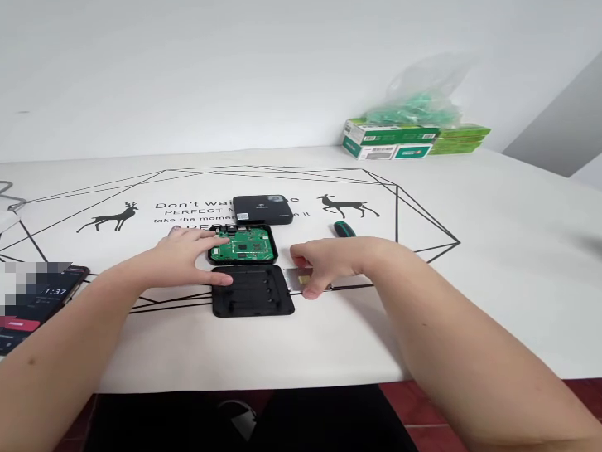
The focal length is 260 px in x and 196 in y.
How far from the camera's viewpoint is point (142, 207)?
1.605 ft

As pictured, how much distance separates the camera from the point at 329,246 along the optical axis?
34.2 centimetres

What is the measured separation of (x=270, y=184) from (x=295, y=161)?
0.17 metres

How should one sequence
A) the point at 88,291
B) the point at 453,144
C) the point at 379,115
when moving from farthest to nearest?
the point at 453,144
the point at 379,115
the point at 88,291

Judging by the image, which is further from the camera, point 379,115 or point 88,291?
point 379,115

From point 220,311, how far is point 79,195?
20.03 inches

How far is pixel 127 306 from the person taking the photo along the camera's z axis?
246 millimetres

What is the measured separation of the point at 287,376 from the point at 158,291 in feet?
0.69

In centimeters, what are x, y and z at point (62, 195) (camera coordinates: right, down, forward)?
(-55.6, -10.4, 48.9)

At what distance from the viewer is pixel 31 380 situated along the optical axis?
15.9 centimetres

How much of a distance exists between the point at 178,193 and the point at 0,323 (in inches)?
17.24

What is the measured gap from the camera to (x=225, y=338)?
29.0cm

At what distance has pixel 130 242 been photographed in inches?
15.69

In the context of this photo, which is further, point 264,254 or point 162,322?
point 264,254

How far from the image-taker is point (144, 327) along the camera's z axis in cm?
27.3

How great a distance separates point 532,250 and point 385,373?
0.36 meters

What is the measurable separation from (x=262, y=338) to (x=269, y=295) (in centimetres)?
7.2

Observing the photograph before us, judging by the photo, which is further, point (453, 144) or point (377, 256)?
point (453, 144)

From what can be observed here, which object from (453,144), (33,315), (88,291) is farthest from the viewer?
(453,144)

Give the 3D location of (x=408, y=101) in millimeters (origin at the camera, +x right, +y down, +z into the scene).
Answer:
(263, -433, 840)

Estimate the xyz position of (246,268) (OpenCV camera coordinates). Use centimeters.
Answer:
(-8.0, 8.5, 38.8)

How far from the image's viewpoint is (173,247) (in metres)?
0.30

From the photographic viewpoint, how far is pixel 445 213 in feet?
2.00
